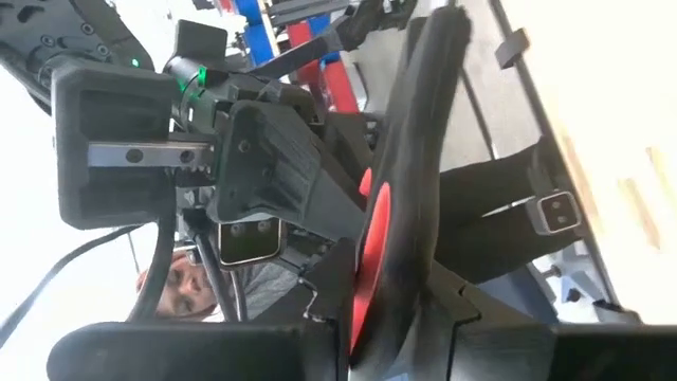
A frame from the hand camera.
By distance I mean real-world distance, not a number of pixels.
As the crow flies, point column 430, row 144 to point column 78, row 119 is one hundred fourteen millimetres.
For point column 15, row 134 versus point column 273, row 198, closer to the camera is point column 273, row 198.
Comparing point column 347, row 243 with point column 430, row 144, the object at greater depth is point column 347, row 243.
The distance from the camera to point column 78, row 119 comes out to one hundred thirteen millimetres.
